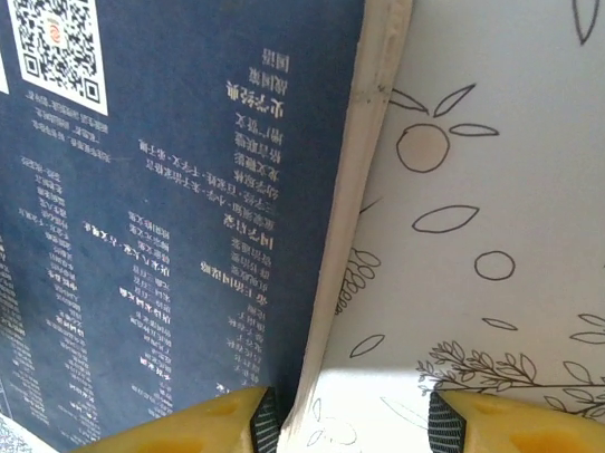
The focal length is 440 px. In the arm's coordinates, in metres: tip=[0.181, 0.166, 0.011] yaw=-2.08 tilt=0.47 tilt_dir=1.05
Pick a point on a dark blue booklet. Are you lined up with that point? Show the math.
Dark blue booklet: pixel (183, 116)
Going straight down, the gripper lands at: (363, 394)
Error right in the image ≈ -0.033 m
Error up in the image ≈ 0.059 m
Image right, in the arm's axes = (cos(yaw), sin(yaw)) = (cos(-2.08), sin(-2.08)) = (-0.487, -0.873)
Image up, in the arm's axes = (-sin(yaw), cos(yaw)) = (0.873, -0.487)
Move = error right × image right + error up × image up = -0.033 × (-0.487, -0.873) + 0.059 × (0.873, -0.487) = (0.068, 0.000) m
New position = tip + move = (0.181, 0.166) + (0.068, 0.000) = (0.249, 0.166) m
Length of the move = √(0.068² + 0.000²) = 0.068 m
Lined up (within 0.02 m)? 0.068 ≥ 0.02, so no
